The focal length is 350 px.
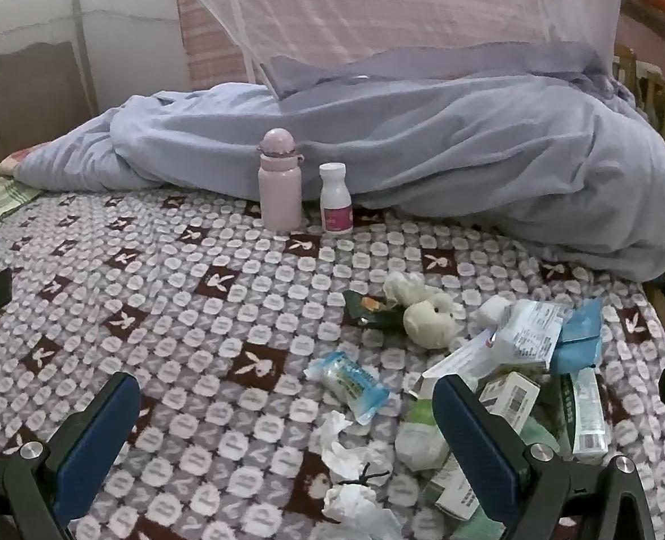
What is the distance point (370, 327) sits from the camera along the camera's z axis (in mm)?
390

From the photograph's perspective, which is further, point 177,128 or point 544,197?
point 177,128

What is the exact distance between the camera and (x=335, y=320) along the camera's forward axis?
404 millimetres

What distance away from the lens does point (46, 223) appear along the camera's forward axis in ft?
2.147

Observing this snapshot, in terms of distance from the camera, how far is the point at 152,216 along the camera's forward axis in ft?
2.026

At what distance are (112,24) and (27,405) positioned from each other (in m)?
1.963

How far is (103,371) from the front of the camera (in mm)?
316

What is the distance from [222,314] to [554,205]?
454 millimetres

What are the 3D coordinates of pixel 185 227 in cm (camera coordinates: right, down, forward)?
(-26.4, -8.0, 58.8)

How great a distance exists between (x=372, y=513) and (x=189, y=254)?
0.447 meters

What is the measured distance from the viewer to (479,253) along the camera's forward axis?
18.98 inches

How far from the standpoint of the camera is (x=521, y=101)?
0.424 meters

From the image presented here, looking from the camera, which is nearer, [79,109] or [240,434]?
[240,434]

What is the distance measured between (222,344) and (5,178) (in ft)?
4.047

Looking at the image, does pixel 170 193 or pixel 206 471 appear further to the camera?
pixel 170 193

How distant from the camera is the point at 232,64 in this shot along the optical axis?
1385 mm

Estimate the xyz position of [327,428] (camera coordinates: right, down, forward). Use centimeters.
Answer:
(-0.1, 12.3, 25.4)

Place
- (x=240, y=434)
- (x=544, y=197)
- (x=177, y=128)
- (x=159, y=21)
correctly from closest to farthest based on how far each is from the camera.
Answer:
(x=240, y=434) → (x=544, y=197) → (x=177, y=128) → (x=159, y=21)

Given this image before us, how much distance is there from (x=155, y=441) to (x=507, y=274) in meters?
0.464

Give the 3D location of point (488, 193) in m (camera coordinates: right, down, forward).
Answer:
(0.215, -0.105, 0.435)

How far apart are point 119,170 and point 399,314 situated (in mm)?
752

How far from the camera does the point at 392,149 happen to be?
0.486m

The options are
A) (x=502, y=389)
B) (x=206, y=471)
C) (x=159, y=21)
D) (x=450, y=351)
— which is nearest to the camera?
(x=502, y=389)
